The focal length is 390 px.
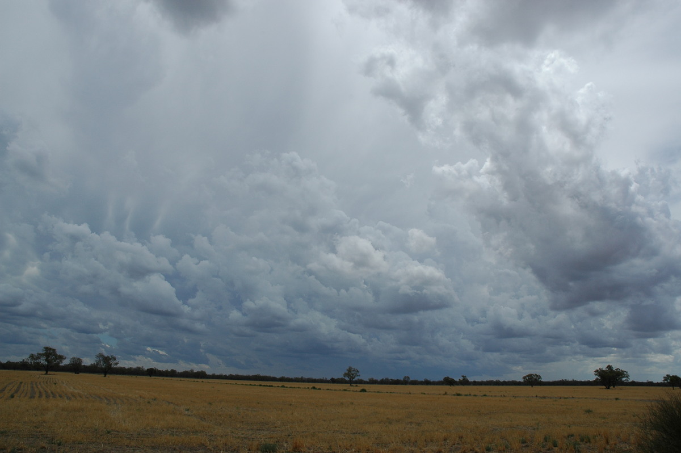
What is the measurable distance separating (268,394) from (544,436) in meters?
55.2

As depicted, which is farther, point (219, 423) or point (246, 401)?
point (246, 401)

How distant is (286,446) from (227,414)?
1670cm

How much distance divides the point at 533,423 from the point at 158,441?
28438 mm

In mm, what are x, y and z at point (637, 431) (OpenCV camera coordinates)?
(19943, 13733, 26000)

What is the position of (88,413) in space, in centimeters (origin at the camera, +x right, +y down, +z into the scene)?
(-2070, 1534, 3178)

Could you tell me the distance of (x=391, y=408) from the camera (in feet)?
151

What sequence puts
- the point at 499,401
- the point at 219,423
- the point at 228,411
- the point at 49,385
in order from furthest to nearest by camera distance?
the point at 49,385, the point at 499,401, the point at 228,411, the point at 219,423

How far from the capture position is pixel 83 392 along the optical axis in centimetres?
5956

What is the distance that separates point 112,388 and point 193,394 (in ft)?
87.0

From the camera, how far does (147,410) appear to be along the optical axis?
1400 inches

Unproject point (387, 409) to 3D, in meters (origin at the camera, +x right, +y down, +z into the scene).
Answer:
(5.41, 20.91, 44.25)

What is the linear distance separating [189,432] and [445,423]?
63.9ft

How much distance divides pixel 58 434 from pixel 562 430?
32.2 metres

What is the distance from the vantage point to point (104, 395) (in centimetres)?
5481

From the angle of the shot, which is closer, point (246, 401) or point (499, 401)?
point (246, 401)

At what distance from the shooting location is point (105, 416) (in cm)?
3056

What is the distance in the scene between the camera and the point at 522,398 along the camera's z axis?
253 feet

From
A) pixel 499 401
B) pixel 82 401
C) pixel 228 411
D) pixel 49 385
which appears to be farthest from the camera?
pixel 49 385

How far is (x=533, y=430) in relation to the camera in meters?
28.3

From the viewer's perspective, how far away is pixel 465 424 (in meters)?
30.7

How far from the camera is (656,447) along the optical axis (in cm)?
1416

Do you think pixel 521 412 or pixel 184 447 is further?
pixel 521 412
